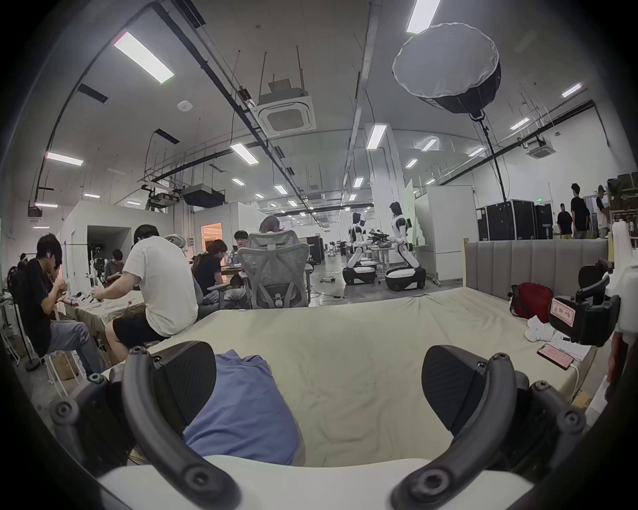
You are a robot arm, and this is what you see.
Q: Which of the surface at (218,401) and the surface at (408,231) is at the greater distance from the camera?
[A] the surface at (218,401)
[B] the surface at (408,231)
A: B
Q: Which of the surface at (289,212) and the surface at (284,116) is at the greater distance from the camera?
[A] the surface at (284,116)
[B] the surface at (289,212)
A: B
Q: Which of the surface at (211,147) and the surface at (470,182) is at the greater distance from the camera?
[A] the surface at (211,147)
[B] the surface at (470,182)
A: B
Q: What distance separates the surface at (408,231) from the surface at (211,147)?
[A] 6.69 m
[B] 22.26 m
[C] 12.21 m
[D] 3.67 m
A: A
